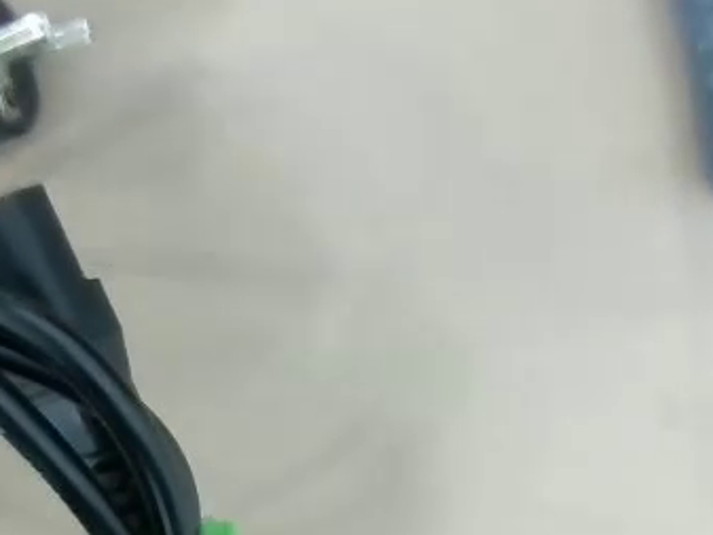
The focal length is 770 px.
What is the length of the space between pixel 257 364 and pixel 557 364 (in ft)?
0.30

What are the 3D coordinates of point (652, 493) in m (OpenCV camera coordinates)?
(0.109, 0.079, 0.258)

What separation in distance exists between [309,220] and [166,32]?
0.06 m

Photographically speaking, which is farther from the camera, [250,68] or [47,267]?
[250,68]

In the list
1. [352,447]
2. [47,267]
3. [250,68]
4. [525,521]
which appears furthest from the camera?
[525,521]

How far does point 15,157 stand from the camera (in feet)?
0.56

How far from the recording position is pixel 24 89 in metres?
0.15

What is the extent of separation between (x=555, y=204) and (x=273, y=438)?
104 mm

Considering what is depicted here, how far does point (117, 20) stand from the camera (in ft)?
0.56

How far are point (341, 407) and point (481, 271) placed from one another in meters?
0.06

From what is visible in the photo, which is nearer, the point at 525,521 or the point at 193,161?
the point at 193,161

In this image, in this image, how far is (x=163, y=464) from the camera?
4.87 inches

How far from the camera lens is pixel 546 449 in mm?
238

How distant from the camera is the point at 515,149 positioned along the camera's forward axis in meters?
0.21

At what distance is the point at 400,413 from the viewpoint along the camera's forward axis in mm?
219

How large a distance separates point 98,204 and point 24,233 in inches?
2.49

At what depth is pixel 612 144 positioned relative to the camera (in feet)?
0.71

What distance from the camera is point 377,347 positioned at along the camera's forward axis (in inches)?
8.34

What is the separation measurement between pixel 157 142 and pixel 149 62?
0.02m

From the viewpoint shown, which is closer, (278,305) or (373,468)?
(278,305)

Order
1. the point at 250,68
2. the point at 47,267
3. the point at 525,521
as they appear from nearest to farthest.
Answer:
the point at 47,267
the point at 250,68
the point at 525,521

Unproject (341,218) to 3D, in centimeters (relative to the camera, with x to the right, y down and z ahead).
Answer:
(-0.4, -1.3, 19.9)

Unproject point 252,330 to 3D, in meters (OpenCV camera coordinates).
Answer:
(-0.027, 0.016, 0.200)
